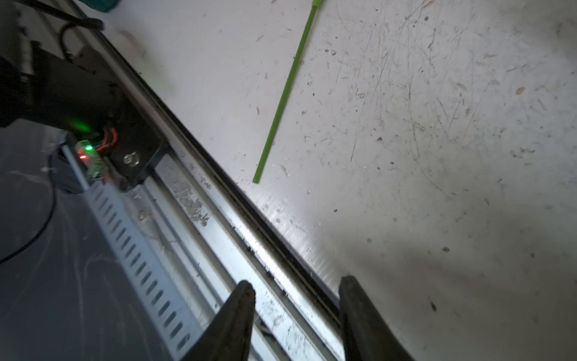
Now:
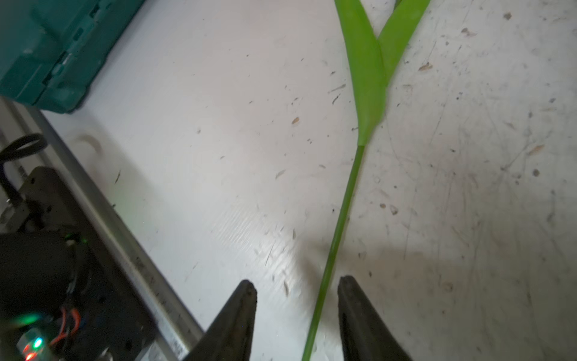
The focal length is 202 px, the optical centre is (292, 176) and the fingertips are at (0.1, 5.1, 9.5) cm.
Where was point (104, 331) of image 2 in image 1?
[134, 142]
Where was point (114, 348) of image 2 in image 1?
[140, 150]
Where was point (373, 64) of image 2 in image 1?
out of view
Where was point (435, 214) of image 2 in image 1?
[360, 52]
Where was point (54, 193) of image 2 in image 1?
[99, 63]
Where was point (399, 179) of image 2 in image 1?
[339, 32]
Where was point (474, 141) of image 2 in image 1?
[391, 3]
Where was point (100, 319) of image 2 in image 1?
[131, 135]
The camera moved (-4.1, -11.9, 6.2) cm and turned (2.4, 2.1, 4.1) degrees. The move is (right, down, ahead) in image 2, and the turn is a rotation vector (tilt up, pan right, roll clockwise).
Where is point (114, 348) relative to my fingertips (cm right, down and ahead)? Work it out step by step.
Match in image 1: (140, 150)
Lens distortion: small, but non-square pixels can throw off triangulation
Estimated depth: about 14.6 cm
Right of the camera: about -12.9 cm
Down from the camera: about 11.6 cm
Offset = (right, down, depth) - fingertips = (-12.9, 11.6, 14.6) - (0.1, 5.1, 9.5) = (-13.0, 6.5, 5.1) cm
If I closed now, would that point be between the fingertips? no
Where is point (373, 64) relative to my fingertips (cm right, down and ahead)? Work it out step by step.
Match in image 1: out of view, so can't triangulate
Estimated depth: about 13.3 cm
Right of the camera: about 5.3 cm
Down from the camera: about -6.9 cm
Offset = (right, down, depth) - fingertips = (5.3, -6.9, 13.3) - (0.1, 5.1, 9.5) = (5.2, -12.0, 3.8) cm
If I closed now, would that point be between the fingertips? no
